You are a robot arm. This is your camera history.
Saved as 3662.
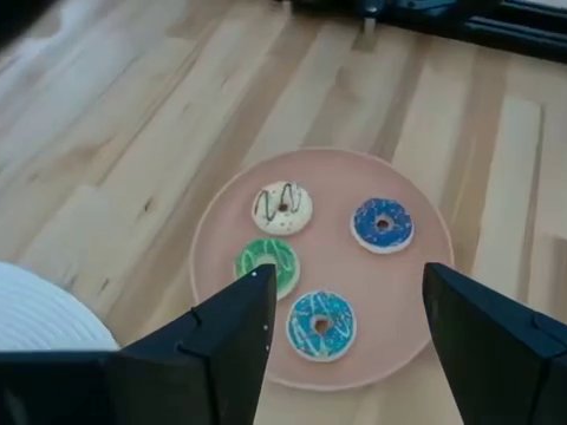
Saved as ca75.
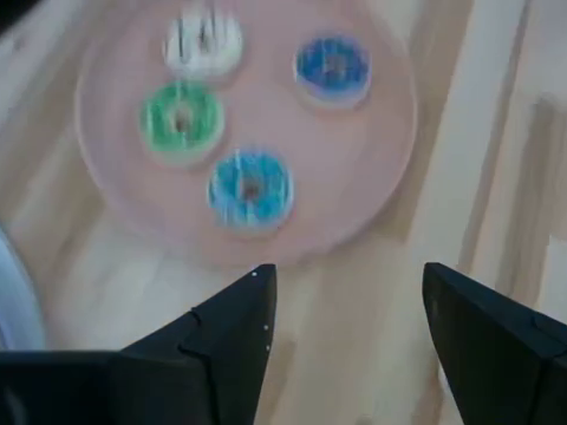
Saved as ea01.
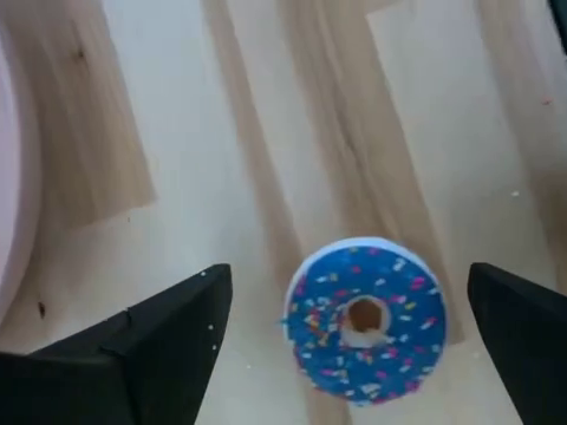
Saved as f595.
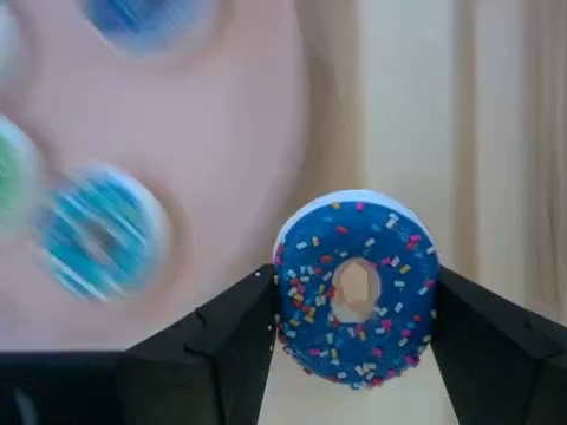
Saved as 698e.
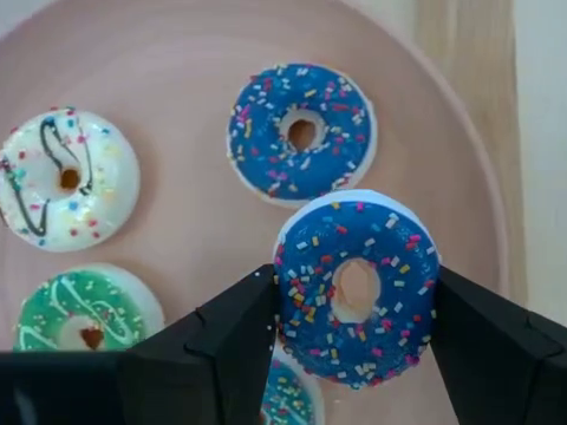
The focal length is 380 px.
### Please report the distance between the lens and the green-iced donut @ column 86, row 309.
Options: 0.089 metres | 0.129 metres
0.129 metres

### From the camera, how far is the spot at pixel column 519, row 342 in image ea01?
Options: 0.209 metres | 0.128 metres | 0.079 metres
0.079 metres

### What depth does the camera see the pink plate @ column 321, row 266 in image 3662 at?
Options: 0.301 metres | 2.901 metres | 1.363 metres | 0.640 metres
0.301 metres

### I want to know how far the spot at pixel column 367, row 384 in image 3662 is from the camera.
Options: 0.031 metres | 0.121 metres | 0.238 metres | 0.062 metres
0.238 metres

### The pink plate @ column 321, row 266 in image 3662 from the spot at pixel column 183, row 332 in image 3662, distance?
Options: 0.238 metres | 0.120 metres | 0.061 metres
0.238 metres

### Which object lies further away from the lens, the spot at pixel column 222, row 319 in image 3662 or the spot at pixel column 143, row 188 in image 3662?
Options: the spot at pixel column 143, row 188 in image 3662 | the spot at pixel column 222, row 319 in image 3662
the spot at pixel column 143, row 188 in image 3662

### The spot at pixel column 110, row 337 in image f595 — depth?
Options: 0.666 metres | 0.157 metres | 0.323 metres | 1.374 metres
0.157 metres

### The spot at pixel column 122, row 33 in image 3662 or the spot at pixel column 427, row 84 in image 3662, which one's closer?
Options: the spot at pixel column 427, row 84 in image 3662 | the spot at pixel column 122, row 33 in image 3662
the spot at pixel column 427, row 84 in image 3662

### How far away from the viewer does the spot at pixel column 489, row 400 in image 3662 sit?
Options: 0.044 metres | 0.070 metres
0.070 metres

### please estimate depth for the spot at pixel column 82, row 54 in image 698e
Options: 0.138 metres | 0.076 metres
0.138 metres

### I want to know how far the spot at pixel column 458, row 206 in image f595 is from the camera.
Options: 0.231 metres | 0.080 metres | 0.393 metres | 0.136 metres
0.136 metres

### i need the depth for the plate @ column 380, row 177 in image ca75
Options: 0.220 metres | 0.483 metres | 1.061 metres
0.220 metres

